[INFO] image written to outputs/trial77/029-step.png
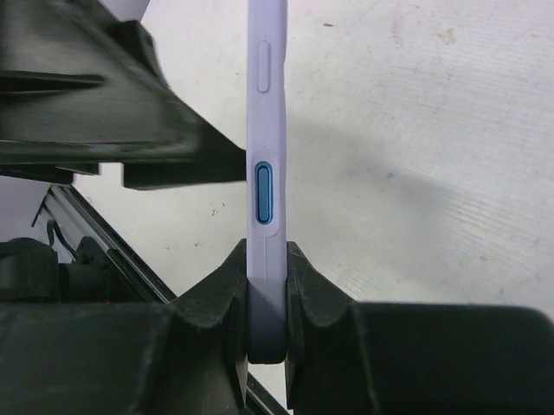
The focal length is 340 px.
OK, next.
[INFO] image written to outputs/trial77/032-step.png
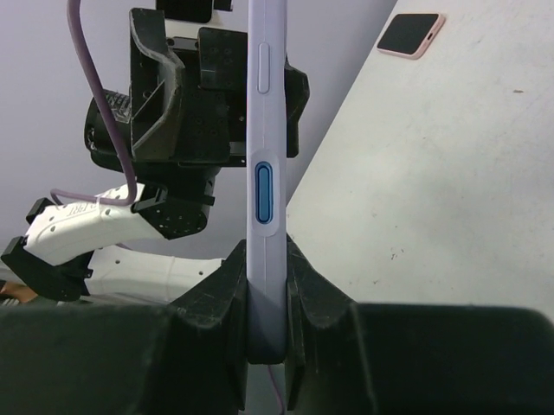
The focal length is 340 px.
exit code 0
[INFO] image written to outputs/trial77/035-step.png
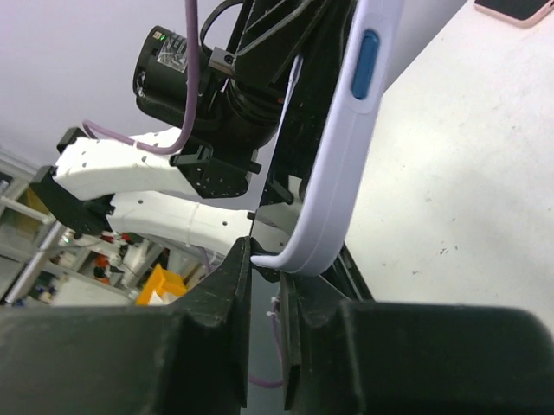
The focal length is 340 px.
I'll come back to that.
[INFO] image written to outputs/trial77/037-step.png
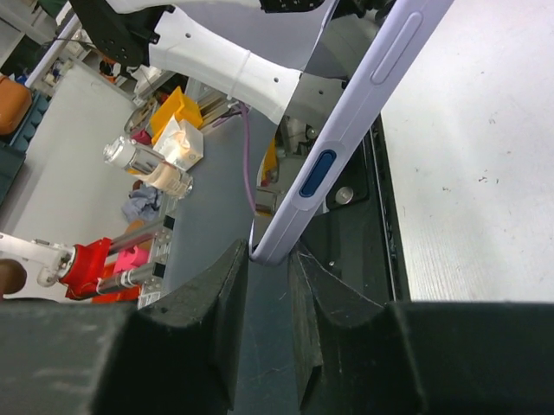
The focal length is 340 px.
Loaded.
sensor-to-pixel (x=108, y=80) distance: 114 inches
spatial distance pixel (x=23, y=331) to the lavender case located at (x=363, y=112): 4 inches
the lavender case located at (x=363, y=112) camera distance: 4 inches
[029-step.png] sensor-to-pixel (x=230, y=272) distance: 4 inches
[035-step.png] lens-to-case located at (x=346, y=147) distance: 3 inches
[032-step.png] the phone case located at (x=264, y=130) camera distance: 4 inches
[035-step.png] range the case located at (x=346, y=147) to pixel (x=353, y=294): 17 inches
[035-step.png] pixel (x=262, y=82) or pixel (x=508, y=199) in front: pixel (x=262, y=82)
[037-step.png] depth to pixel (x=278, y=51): 29 inches
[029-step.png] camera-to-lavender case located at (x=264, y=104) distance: 4 inches
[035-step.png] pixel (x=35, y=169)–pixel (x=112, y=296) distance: 104 inches
